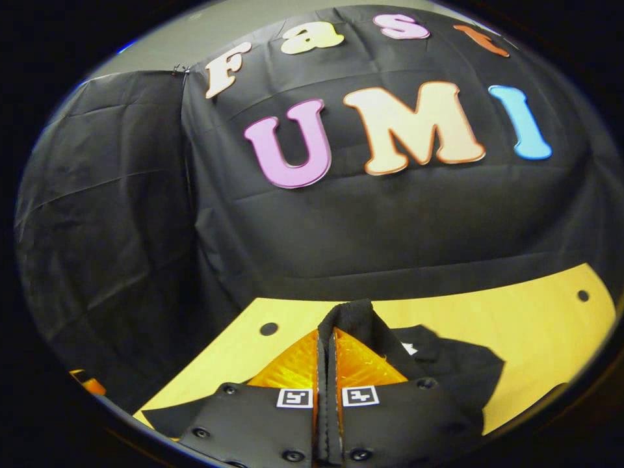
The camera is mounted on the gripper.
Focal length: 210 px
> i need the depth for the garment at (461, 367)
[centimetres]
20.8
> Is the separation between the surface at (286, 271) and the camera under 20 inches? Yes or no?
no
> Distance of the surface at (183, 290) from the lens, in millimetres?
796
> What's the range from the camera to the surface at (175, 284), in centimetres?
77.2
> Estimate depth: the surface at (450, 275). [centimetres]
57.7
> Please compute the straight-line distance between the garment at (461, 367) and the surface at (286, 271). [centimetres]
67.0
